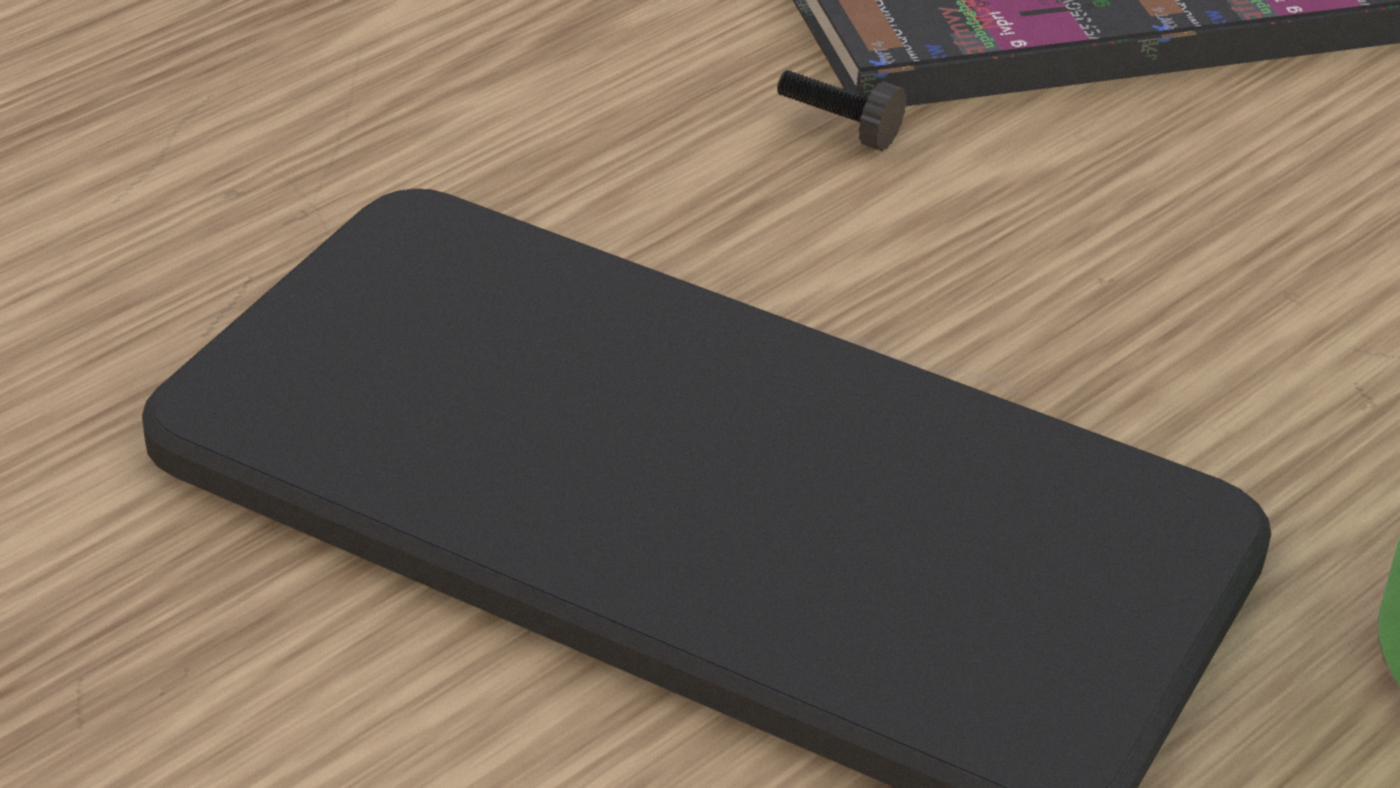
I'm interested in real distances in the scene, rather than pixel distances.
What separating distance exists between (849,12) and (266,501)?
164 millimetres

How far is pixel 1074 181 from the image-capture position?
481 millimetres

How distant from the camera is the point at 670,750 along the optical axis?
0.372 metres

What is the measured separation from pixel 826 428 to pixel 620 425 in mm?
32

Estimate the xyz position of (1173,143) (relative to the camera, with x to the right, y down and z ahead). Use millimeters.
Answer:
(86, -46, 492)

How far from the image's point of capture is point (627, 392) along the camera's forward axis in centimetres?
41.8

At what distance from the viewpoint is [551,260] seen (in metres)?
0.443

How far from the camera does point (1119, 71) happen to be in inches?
19.92

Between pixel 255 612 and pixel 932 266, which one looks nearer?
pixel 255 612

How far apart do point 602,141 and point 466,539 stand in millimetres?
116

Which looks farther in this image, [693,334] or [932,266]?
[932,266]

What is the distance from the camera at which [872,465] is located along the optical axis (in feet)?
1.335

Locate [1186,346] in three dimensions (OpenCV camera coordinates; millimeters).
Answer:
(80, -8, 446)

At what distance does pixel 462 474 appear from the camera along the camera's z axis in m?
0.401

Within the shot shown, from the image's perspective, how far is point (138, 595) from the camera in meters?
0.391

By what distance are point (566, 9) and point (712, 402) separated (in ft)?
0.424

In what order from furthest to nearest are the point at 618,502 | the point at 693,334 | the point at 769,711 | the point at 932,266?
the point at 932,266 → the point at 693,334 → the point at 618,502 → the point at 769,711
